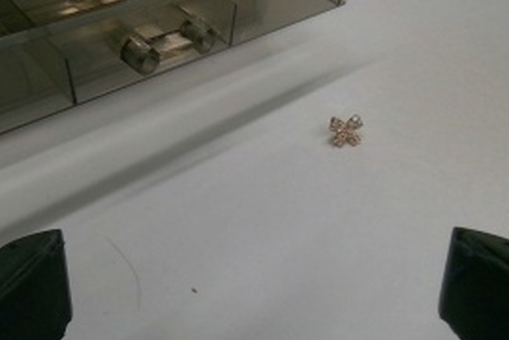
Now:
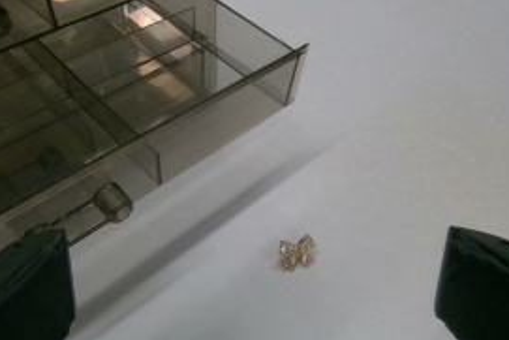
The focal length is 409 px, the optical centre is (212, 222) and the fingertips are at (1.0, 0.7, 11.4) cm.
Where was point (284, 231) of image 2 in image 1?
[334, 114]
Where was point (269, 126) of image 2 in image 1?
[314, 44]
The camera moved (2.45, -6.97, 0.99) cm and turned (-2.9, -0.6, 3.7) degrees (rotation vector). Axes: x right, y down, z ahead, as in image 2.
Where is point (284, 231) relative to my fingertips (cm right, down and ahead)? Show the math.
In image 1: (334, 114)
Lens distortion: small
Corrected for the turn = (334, 114) rotated by (2.9, 0.6, -3.7) degrees = (333, 83)
Disparity in y = 83 - 231 = -148 px
Pixels from centre = 83 - 222 = -139 px
Depth = (focal length * move down - pixels from centre * move ahead) / disparity = (409 * (-6.97) - (-139) * 0.99) / (-148) = (-2850.73 - (-137.61)) / (-148) = -2713.12 / (-148) = 18.3 cm
Right of the camera = (x - centre x) * depth / focal length = (284 - 212) * 18.3 / 409 = 3.2 cm
Down from the camera = (y - centre y) * depth / focal length = (231 - 222) * 18.3 / 409 = 0.4 cm
Offset = (right, down, depth) - fingertips = (3.2, 0.4, 18.3) - (1.0, 0.7, 11.4) = (2.2, -0.3, 6.9) cm
Between the fingers? no
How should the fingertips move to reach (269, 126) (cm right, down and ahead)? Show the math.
In image 1: (314, 44)
Lens distortion: small
Corrected for the turn = (314, 44) rotated by (2.9, 0.6, -3.7) degrees = (308, 12)
Disparity in y = 12 - 126 = -114 px
Pixels from centre = 12 - 222 = -210 px
Depth = (focal length * move down - pixels from centre * move ahead) / disparity = (409 * (-6.97) - (-210) * 0.99) / (-114) = (-2850.73 - (-207.9)) / (-114) = -2642.83 / (-114) = 23.2 cm
Right of the camera = (x - centre x) * depth / focal length = (269 - 212) * 23.2 / 409 = 3.2 cm
Down from the camera = (y - centre y) * depth / focal length = (126 - 222) * 23.2 / 409 = -5.4 cm
Offset = (right, down, depth) - fingertips = (3.2, -5.4, 23.2) - (1.0, 0.7, 11.4) = (2.2, -6.1, 11.8) cm
Between the fingers? no
